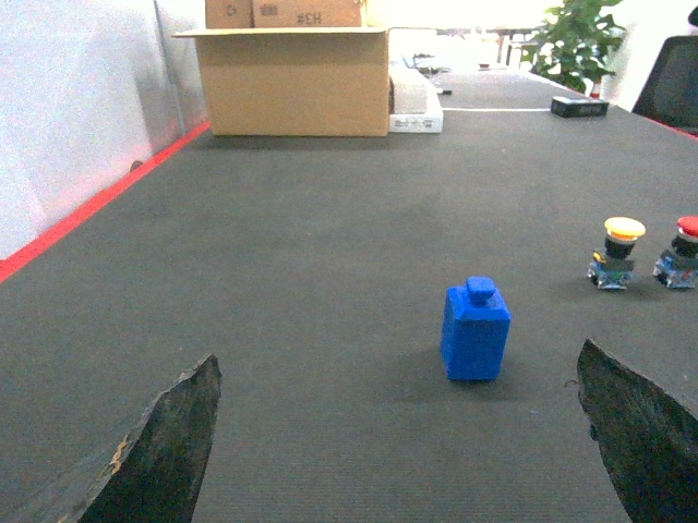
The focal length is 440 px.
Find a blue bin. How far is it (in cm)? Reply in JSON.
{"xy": [476, 313], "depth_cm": 35.8}
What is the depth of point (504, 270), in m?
0.552
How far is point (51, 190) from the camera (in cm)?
70.7
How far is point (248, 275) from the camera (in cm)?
55.6
